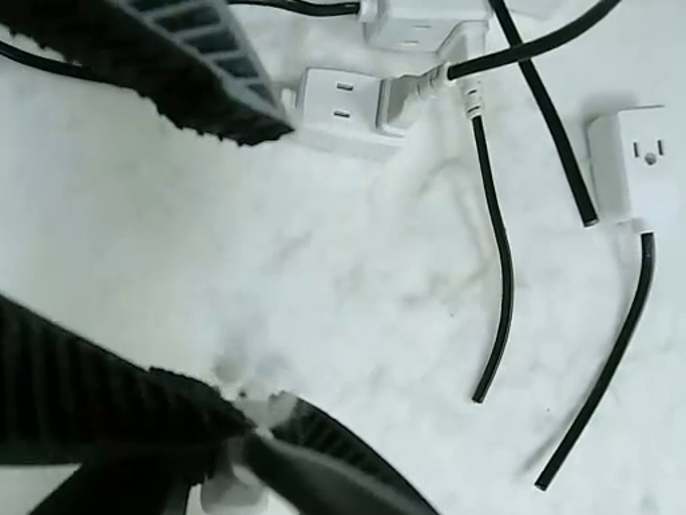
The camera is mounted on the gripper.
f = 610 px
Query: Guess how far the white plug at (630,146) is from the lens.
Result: 26.8 centimeters
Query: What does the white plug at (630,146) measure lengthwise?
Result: 5.3 centimeters
